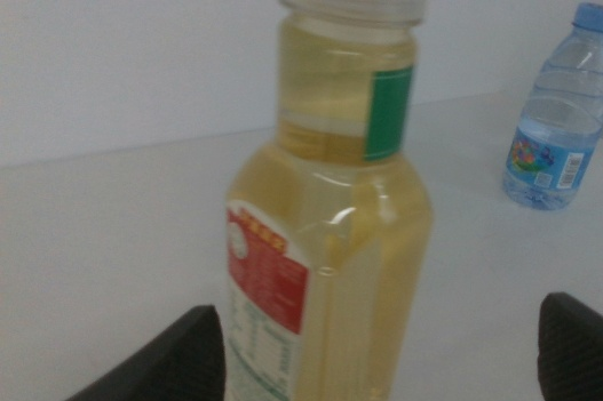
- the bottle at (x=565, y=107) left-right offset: Right by 15 cm.
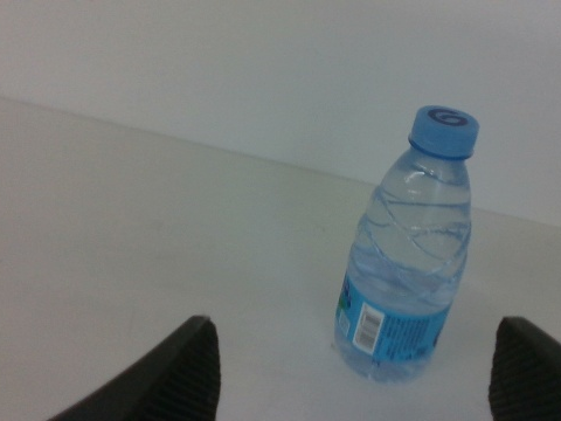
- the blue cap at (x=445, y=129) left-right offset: Right by 4 cm.
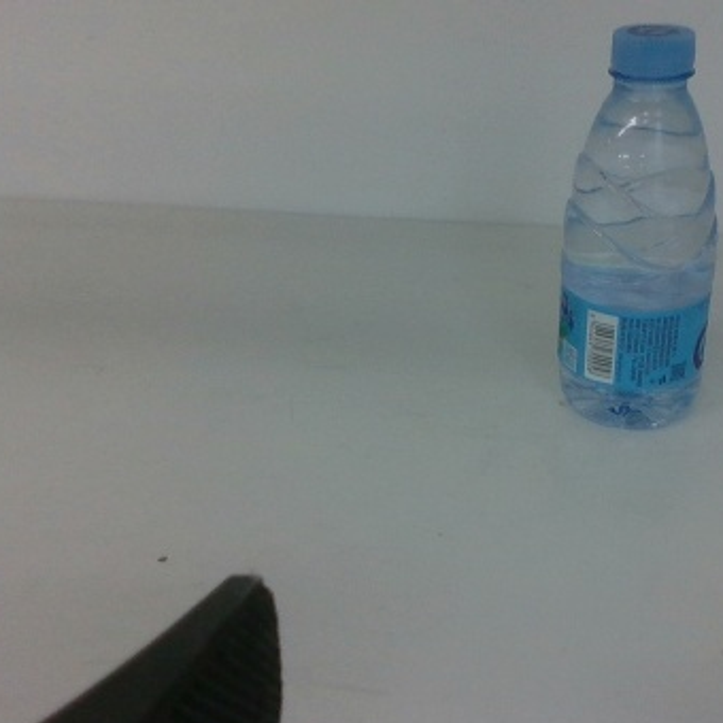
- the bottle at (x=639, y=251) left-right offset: Right by 5 cm.
